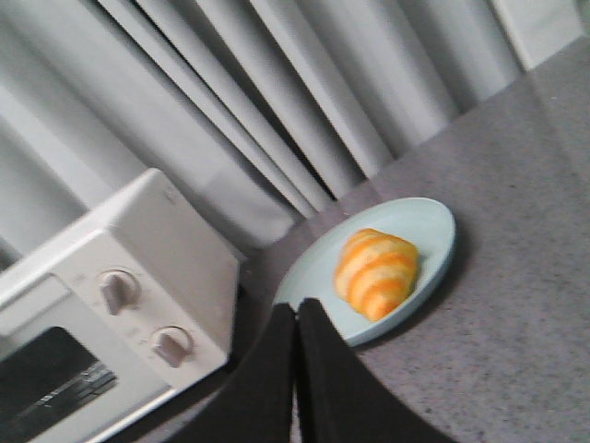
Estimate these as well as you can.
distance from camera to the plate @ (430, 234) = 17.6 inches
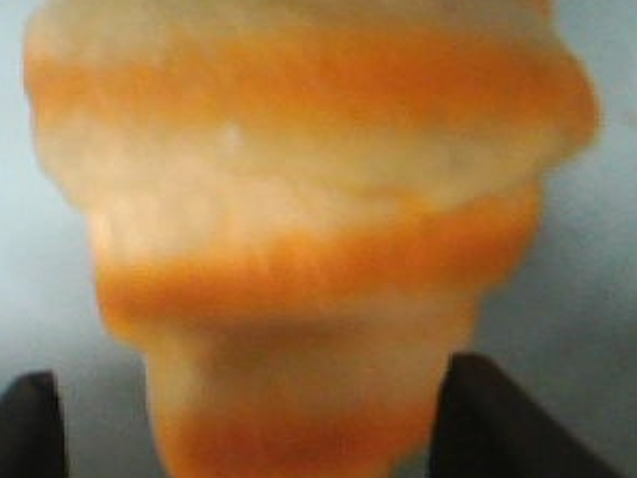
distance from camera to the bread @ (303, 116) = 5.0 inches
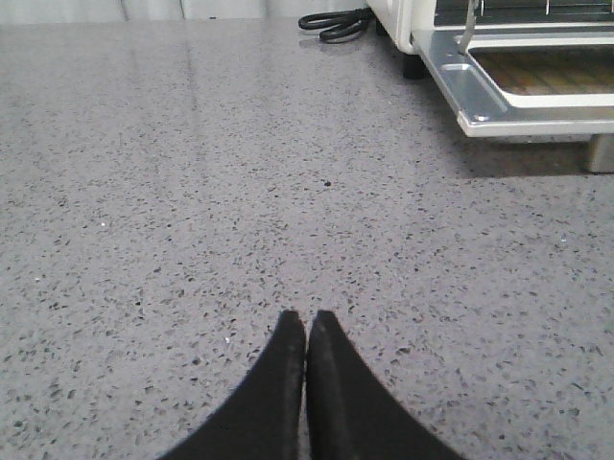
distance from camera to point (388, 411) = 2.9 inches
